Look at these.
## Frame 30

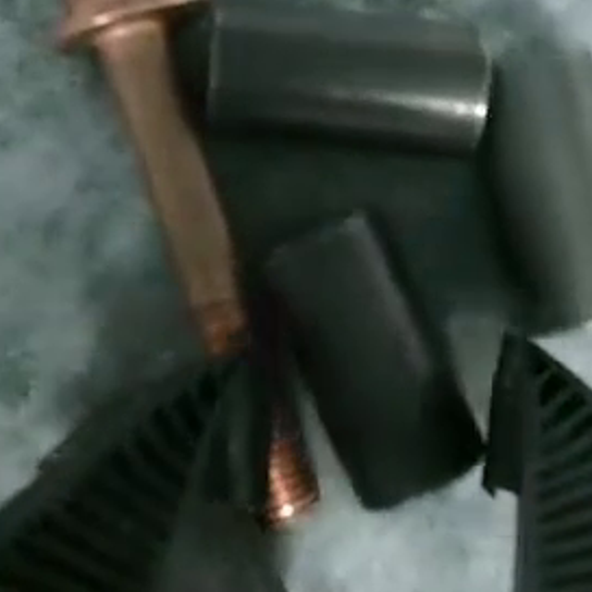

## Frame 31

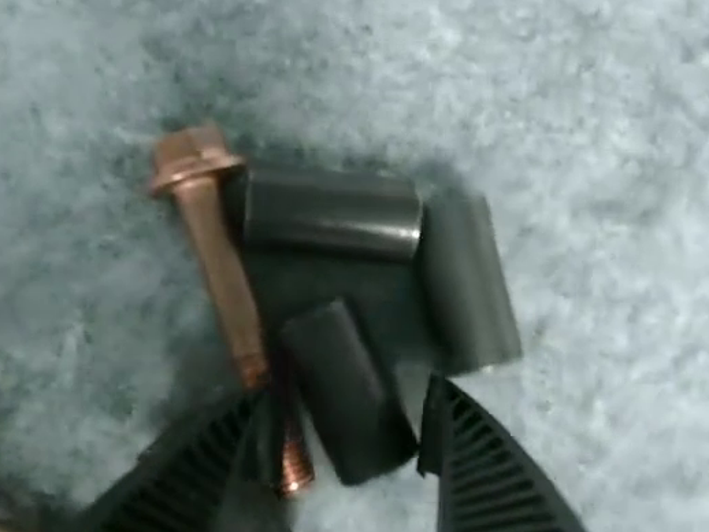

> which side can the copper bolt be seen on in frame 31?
left
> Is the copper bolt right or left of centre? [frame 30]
left
